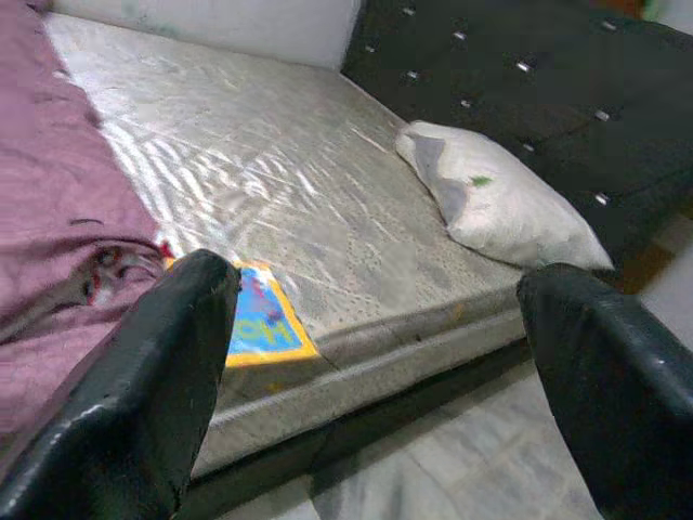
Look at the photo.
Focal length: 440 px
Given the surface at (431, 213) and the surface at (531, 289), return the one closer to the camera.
The surface at (531, 289)
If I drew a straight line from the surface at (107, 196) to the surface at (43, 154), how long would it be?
~5.6 in
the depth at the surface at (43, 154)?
~27.1 in
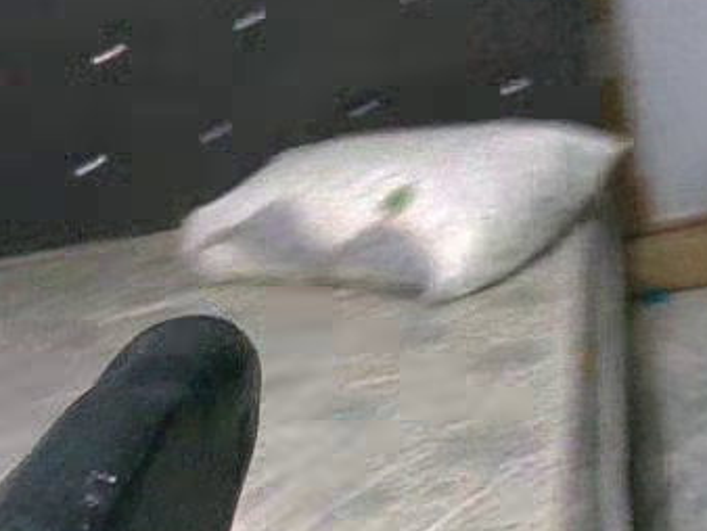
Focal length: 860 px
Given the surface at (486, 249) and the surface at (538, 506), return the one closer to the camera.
The surface at (538, 506)
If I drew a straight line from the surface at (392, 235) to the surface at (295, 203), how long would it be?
~7.0 in
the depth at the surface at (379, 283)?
~45.4 in
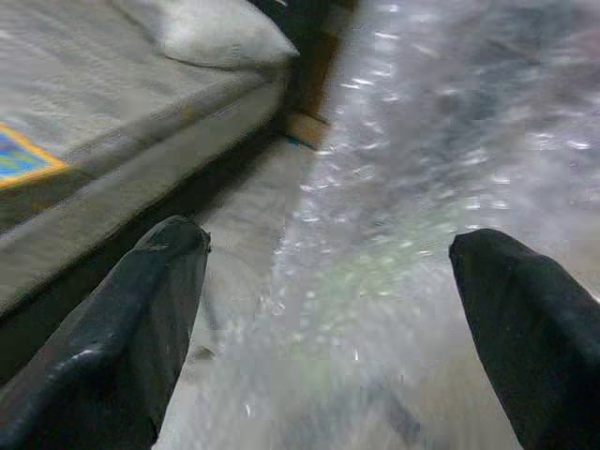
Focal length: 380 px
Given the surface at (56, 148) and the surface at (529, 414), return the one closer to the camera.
The surface at (529, 414)
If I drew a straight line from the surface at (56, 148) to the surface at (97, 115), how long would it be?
~5.2 in
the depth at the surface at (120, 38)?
~37.2 in
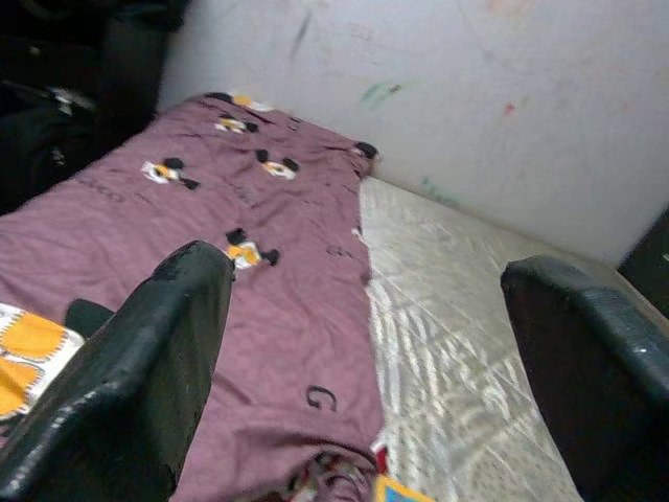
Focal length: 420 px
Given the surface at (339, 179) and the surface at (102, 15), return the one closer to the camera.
The surface at (102, 15)
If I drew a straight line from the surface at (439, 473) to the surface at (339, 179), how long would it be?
~34.0 in
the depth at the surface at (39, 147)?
~39.2 in
